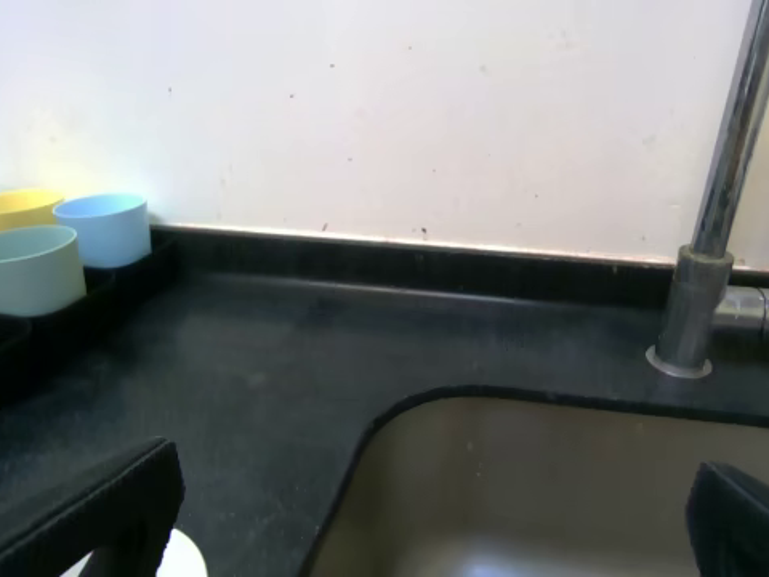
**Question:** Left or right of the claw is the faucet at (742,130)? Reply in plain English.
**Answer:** The side of the gripper that the faucet at (742,130) is on is the right.

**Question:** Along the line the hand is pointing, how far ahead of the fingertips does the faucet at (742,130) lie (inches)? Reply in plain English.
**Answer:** The fingertips would draw level with the faucet at (742,130) after a forward move of 10 in.

